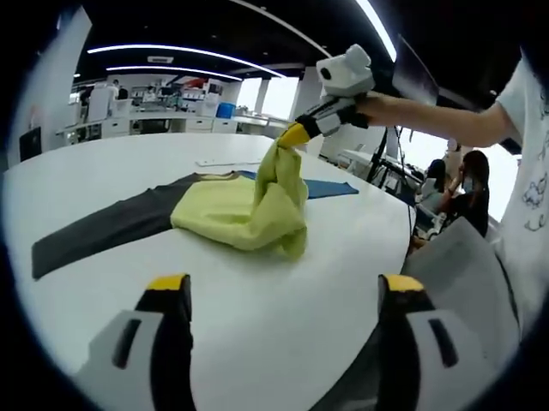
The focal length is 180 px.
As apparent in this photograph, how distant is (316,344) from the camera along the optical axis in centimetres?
14.9

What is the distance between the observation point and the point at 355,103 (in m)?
0.226

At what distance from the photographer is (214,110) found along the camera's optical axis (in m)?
2.324

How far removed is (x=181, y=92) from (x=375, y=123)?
6943mm

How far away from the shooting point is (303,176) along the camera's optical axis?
0.657 metres

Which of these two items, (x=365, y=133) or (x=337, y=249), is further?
(x=365, y=133)

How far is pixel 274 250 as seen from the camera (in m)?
0.279

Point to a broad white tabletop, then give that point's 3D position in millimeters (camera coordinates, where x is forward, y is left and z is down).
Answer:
(258, 342), at (142, 24, 147)

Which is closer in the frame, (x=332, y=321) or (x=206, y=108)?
(x=332, y=321)

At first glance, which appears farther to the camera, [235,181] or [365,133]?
[365,133]

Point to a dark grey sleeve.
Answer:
(103,231)

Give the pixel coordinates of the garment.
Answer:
(249, 210)

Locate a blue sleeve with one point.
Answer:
(330, 188)

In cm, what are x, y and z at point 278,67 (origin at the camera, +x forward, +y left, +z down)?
(478.7, 12.9, -439.6)

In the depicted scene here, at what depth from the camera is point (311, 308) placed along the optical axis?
0.195m

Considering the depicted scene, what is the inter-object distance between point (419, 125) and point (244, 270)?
13.77 inches

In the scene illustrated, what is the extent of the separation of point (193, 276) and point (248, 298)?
74 mm

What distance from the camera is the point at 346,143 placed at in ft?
16.664

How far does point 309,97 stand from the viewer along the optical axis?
13.978 feet

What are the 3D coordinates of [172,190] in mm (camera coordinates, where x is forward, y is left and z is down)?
(343, 239, -21)

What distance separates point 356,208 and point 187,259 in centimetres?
47.3
